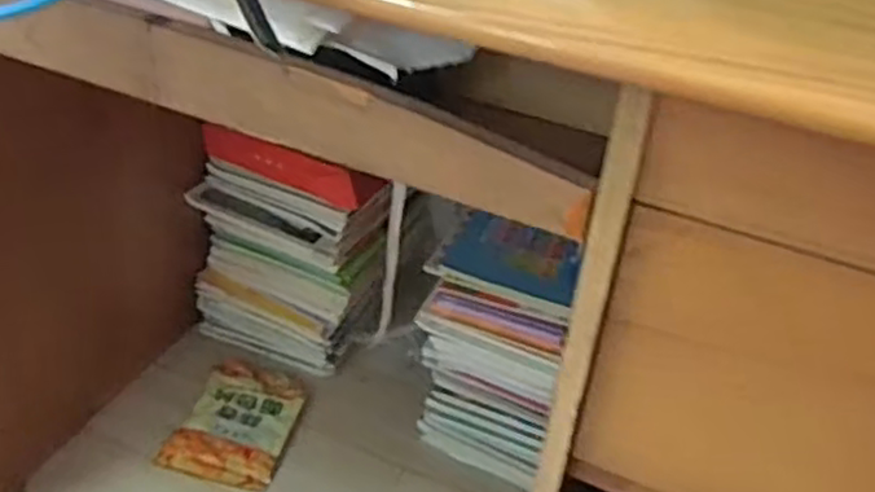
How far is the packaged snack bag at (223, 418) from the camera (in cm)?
108.1
